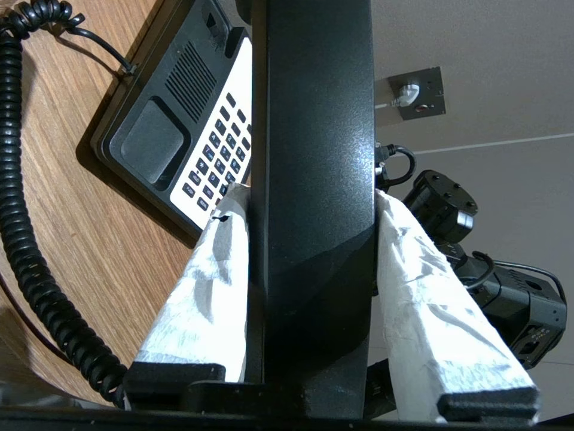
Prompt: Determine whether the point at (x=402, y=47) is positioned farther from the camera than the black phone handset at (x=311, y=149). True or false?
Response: True

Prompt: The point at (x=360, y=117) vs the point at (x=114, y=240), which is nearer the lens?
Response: The point at (x=360, y=117) is nearer the lens.

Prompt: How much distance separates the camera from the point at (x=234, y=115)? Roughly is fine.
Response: Somewhere near 39 centimeters.

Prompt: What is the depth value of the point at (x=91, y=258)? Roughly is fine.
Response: 29 centimeters from the camera.

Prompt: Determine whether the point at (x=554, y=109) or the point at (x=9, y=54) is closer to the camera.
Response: The point at (x=9, y=54) is closest.

